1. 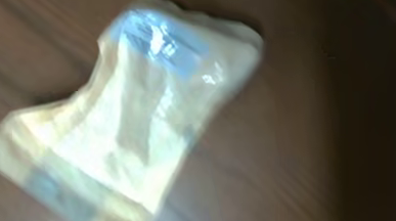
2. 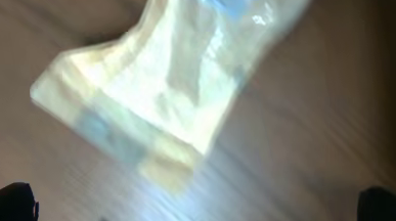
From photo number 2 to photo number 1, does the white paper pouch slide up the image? no
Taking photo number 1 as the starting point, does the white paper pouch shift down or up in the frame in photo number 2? up
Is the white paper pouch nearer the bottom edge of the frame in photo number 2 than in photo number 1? no
